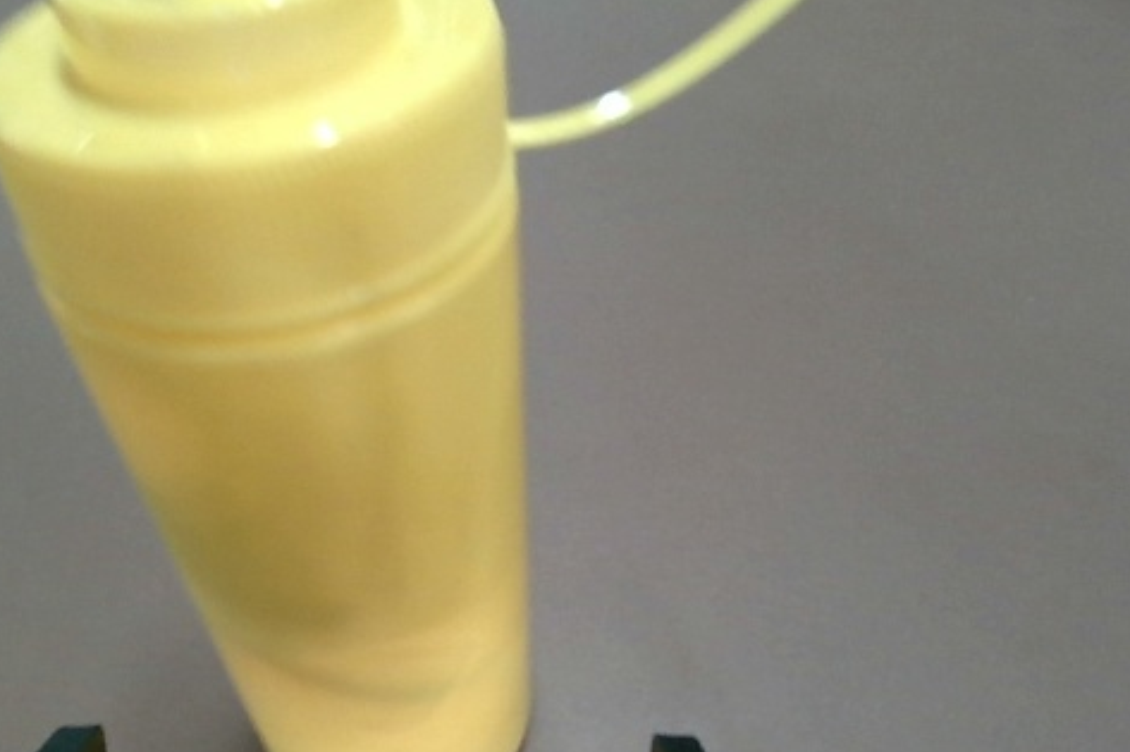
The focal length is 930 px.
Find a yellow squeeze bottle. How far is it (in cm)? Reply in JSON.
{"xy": [242, 122], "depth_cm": 8.9}
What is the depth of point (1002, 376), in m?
0.276
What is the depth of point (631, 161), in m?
0.379
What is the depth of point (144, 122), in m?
0.089
